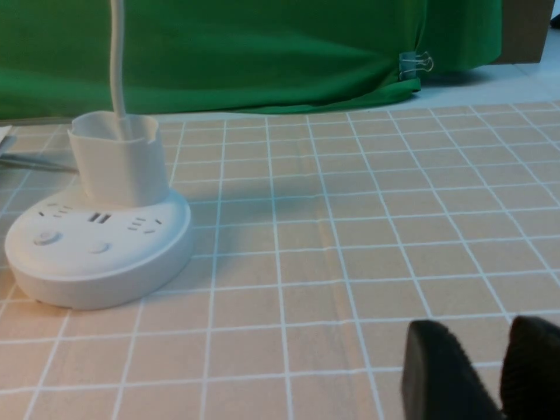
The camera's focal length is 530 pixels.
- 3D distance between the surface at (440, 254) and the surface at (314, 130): 232 millimetres.
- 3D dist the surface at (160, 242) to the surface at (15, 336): 109 millimetres.
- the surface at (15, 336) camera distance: 339 millimetres.
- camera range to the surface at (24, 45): 580 millimetres.
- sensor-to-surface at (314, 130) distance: 580 millimetres.
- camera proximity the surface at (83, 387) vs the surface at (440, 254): The surface at (83, 387).
